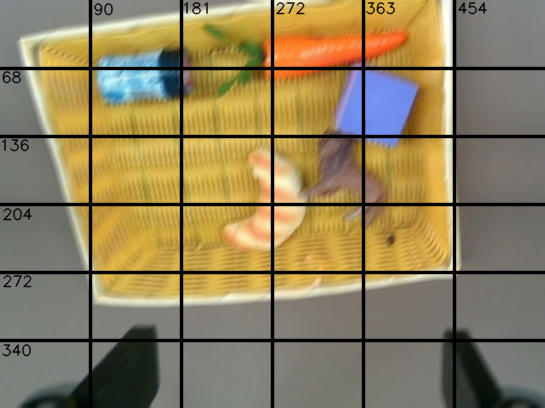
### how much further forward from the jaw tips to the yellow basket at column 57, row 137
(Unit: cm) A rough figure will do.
31

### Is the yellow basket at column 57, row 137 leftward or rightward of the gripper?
left

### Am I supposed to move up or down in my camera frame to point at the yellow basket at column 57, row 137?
up

